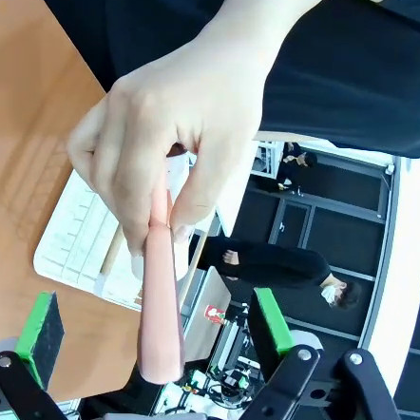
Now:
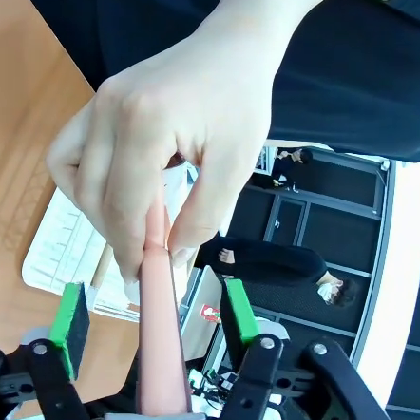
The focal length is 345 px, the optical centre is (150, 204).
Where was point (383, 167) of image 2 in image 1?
[387, 171]
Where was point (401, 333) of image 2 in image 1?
[404, 336]
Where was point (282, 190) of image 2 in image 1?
[287, 194]
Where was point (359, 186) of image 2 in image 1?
[364, 190]
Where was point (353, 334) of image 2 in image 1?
[357, 338]
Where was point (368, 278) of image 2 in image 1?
[372, 282]
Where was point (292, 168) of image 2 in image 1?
[297, 172]
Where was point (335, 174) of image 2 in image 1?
[340, 178]
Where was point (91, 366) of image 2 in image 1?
[96, 361]
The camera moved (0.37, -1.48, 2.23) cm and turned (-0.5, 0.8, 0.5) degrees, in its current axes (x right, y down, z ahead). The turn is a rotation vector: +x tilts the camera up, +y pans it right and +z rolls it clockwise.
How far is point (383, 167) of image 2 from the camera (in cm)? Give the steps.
Same point in image 1: (387, 171)
Lens distortion: too large to triangulate
Estimated depth: about 449.1 cm
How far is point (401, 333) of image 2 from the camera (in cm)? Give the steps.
Same point in image 1: (404, 336)
Lens distortion: too large to triangulate
Estimated depth: about 362.1 cm
